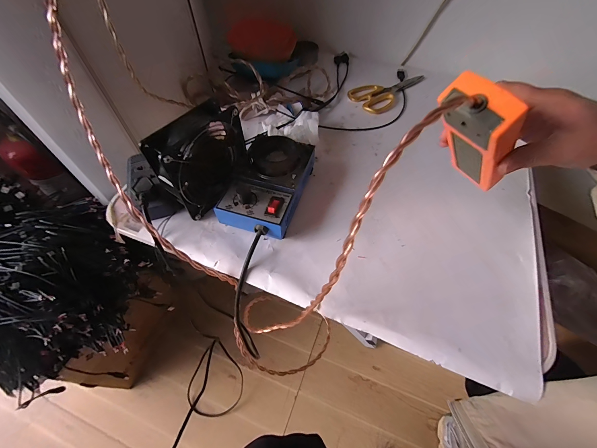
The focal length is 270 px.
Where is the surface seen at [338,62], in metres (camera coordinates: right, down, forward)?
(0.094, -0.375, 0.634)

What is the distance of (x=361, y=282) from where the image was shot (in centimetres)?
33.2

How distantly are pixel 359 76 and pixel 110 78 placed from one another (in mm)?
489

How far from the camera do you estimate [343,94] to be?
1.849 feet

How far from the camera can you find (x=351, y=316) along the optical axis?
0.310 m

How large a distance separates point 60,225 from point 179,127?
36.2cm

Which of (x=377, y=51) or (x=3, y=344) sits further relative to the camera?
(x=377, y=51)

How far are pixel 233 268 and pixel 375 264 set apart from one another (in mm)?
179

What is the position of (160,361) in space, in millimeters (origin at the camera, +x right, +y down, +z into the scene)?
(-371, 370, 739)

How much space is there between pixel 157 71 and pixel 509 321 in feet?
2.078

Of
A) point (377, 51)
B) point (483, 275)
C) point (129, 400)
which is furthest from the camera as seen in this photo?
point (129, 400)

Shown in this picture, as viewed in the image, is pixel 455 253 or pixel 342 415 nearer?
pixel 455 253

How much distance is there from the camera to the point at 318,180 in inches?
16.92

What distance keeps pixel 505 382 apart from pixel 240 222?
13.16 inches

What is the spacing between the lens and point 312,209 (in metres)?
0.396

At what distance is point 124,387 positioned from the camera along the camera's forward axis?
0.689 meters

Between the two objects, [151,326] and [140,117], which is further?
[151,326]

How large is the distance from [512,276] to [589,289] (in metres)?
0.402

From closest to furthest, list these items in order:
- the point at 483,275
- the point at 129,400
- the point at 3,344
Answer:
the point at 483,275 → the point at 3,344 → the point at 129,400

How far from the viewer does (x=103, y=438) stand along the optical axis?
0.654m

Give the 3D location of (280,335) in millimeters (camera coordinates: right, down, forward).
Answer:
(-51, 321, 787)

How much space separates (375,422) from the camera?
673mm

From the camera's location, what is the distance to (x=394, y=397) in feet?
2.281
